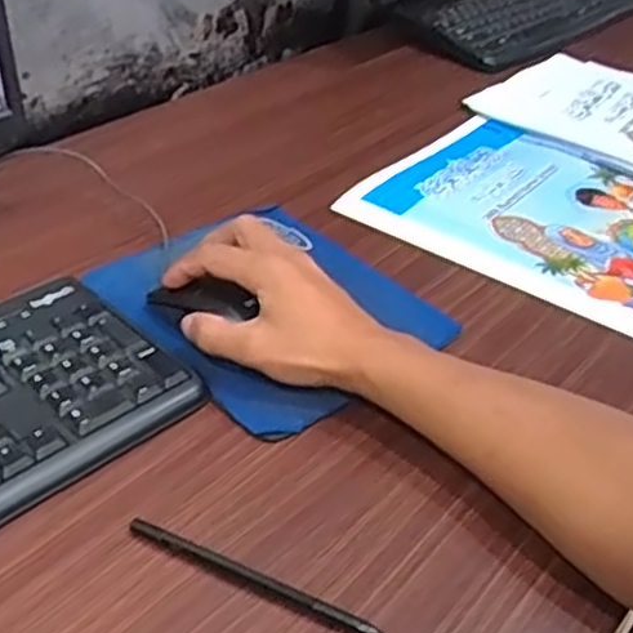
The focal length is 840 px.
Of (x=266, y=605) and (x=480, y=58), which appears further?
(x=480, y=58)

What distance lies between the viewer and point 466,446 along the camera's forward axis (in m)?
0.447

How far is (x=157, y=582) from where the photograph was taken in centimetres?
40.8

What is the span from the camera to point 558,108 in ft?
2.982

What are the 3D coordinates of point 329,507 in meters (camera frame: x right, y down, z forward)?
(0.007, 0.103, 0.451)

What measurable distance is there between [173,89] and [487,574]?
65.2cm

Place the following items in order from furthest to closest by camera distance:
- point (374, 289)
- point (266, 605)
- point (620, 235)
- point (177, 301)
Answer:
point (620, 235) → point (374, 289) → point (177, 301) → point (266, 605)

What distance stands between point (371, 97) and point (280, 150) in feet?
0.395

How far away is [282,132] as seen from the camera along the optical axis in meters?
0.861

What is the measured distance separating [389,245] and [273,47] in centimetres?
42.6

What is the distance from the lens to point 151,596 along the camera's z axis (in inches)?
15.84

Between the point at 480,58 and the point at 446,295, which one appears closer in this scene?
the point at 446,295

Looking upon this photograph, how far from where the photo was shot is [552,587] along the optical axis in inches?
16.28

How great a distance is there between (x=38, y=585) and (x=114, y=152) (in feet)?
1.671

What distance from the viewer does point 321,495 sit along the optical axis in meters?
0.456

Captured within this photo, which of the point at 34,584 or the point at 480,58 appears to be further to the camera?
the point at 480,58

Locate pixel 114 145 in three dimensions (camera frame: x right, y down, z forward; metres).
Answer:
(-0.192, -0.162, 0.820)

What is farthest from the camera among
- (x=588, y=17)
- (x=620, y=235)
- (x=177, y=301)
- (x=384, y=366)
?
(x=588, y=17)

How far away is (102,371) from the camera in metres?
0.496

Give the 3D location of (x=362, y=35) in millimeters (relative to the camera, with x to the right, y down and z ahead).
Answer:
(58, -345, 1054)

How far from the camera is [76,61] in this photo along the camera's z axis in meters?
0.795

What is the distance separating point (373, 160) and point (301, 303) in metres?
0.396

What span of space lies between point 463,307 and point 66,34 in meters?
0.433
